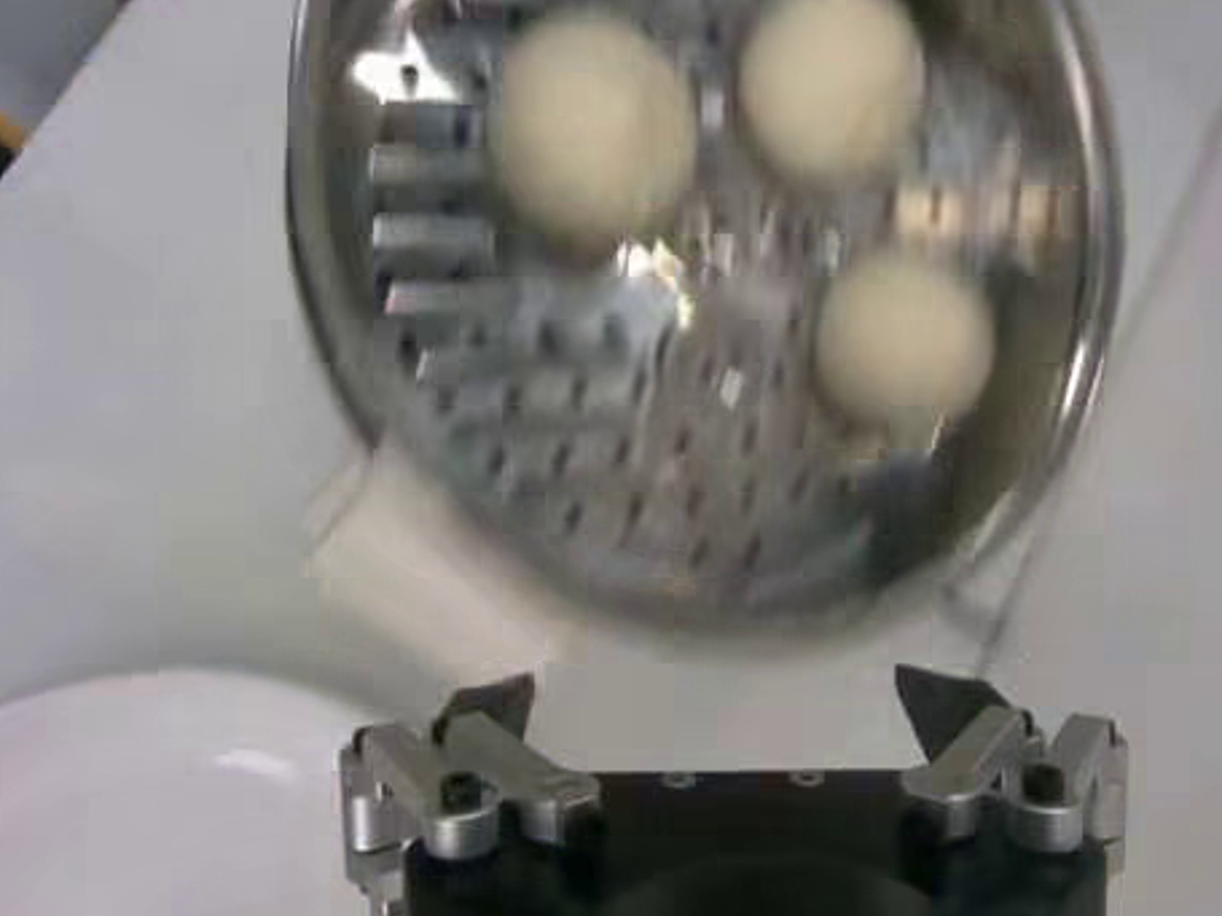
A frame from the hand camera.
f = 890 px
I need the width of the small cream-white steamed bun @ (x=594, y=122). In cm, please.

7.3

